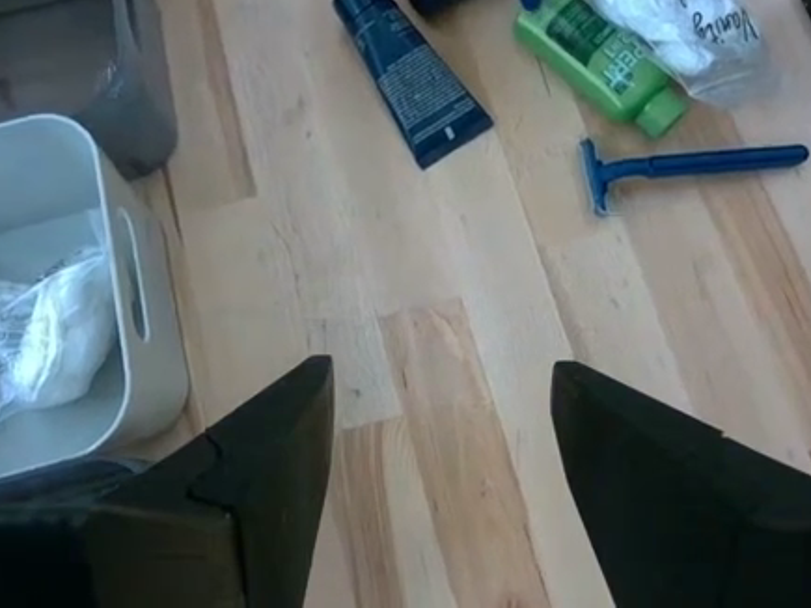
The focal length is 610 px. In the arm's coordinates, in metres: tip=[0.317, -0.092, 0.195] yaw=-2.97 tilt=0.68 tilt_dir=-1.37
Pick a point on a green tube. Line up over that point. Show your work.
Green tube: pixel (597, 51)
Going straight down, the gripper lands at: (425, 444)
Gap right in the image ≈ 0.090 m
Gap up in the image ≈ 0.187 m
Image right, in the arm's axes = (cos(yaw), sin(yaw)) = (cos(-2.97), sin(-2.97)) = (-0.985, -0.171)
Image up, in the arm's axes = (-sin(yaw), cos(yaw)) = (0.171, -0.985)
Move = gap right × image right + gap up × image up = 0.090 × (-0.985, -0.171) + 0.187 × (0.171, -0.985) = (-0.057, -0.200) m
Goal = tip + move = (0.317, -0.092) + (-0.057, -0.200) = (0.260, -0.292) m
Distance to move = √((-0.057)² + (-0.200)²) = 0.208 m
Lined up already (within 0.02 m)? 0.208 ≥ 0.02, so no
